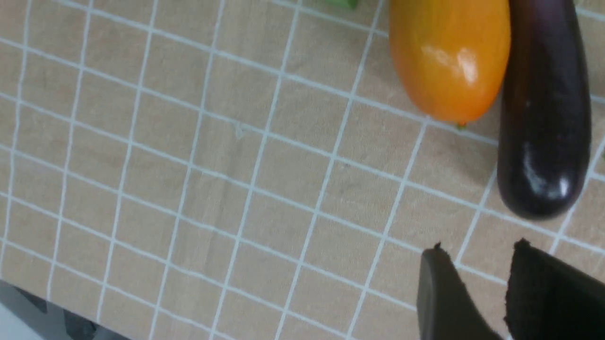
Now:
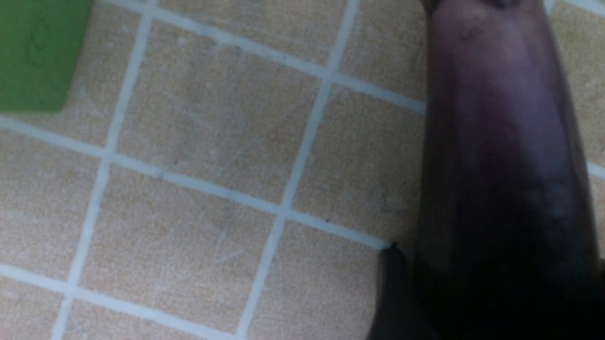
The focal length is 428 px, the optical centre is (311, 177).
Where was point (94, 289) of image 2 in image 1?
[363, 96]
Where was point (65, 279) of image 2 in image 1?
[350, 91]
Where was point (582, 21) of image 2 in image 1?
out of view
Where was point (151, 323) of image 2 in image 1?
[387, 112]
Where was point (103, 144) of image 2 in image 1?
[370, 28]
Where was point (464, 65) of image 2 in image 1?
out of view
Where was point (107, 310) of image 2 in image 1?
[367, 105]
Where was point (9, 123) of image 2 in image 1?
[332, 20]
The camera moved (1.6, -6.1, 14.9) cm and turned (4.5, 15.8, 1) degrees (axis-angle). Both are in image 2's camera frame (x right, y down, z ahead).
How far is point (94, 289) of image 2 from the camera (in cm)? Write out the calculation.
Same point in image 1: (363, 96)
Lens distortion: small
Without the rotation = (363, 96) rotated by (-4.5, -15.8, -1) degrees = (243, 130)
Disparity in y = 130 - 289 = -159 px
Pixels from centre = 130 - 177 = -47 px
Depth = (focal length × move down - pixels from centre × move ahead) / disparity = (428 × (-6.1) - (-47) × 14.9) / (-159) = (-2610.8 - (-700.3)) / (-159) = -1910.5 / (-159) = 12.0 cm
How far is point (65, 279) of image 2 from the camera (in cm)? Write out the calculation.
Same point in image 1: (350, 91)
Lens distortion: small
Without the rotation = (350, 91) rotated by (-4.5, -15.8, -1) degrees = (230, 125)
Disparity in x = 230 - 65 = 165 px
Pixels from centre = 230 - 311 = -81 px
Depth = (focal length × move right - pixels from centre × move ahead) / disparity = (428 × 1.6 - (-81) × 14.9) / 165 = (684.8 - (-1206.9)) / 165 = 1891.7 / 165 = 11.5 cm
